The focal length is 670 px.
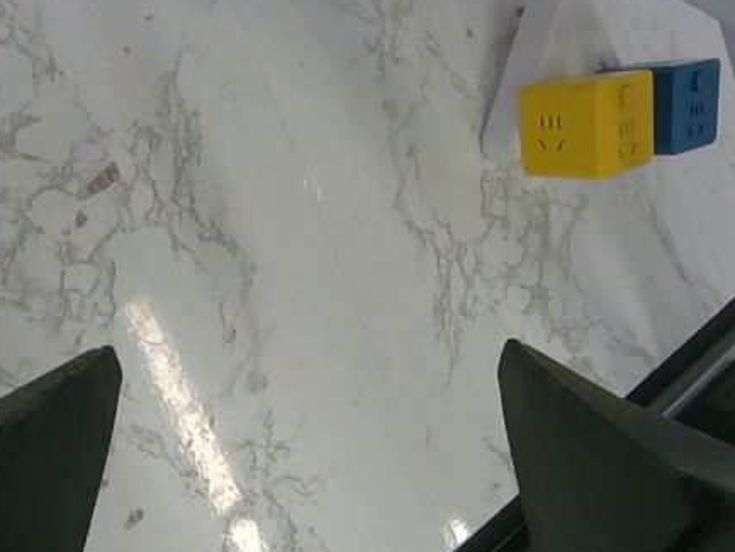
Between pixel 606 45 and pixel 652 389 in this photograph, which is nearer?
pixel 606 45

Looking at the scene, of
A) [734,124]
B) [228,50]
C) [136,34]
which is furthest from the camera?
[734,124]

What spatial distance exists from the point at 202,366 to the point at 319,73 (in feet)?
0.61

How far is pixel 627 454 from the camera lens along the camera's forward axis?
9.0 centimetres

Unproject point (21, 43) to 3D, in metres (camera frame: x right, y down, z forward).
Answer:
(-0.165, -0.111, 0.302)

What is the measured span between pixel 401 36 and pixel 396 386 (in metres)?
0.23

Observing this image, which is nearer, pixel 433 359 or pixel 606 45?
pixel 433 359

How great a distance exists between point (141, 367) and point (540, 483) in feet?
0.82

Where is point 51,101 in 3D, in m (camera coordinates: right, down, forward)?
(-0.152, -0.085, 0.309)

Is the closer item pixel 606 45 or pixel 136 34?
pixel 136 34

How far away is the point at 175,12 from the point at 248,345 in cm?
18.4

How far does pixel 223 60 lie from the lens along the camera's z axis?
0.36 metres

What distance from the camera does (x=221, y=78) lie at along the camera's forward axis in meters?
0.36

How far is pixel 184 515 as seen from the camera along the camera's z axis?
1.100 feet

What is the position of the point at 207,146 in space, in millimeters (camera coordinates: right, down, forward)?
(-87, -70, 355)

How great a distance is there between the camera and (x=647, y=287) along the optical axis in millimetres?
581

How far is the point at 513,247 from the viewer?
19.23 inches

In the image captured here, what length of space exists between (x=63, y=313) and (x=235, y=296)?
0.09 meters

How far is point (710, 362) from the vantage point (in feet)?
2.06

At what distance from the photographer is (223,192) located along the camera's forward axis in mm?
358

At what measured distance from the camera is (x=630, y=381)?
559 mm

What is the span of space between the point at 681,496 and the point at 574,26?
0.45 metres

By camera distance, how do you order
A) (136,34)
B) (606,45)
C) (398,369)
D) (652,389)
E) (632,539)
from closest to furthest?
(632,539) < (136,34) < (398,369) < (606,45) < (652,389)
